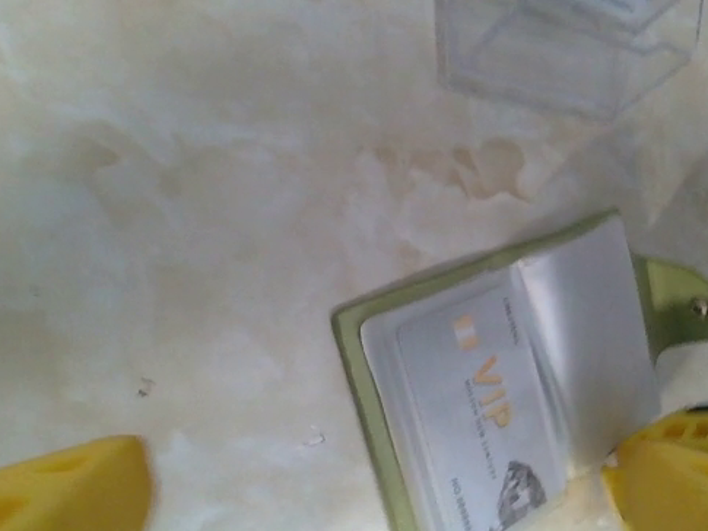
The length of the pale credit card at x=472, y=374 is what?
=> Around 8.9 centimetres, longest side.
What's the distance to the pale credit card at x=472, y=374 from the camera position?
=> The pale credit card at x=472, y=374 sits about 21.0 centimetres away.
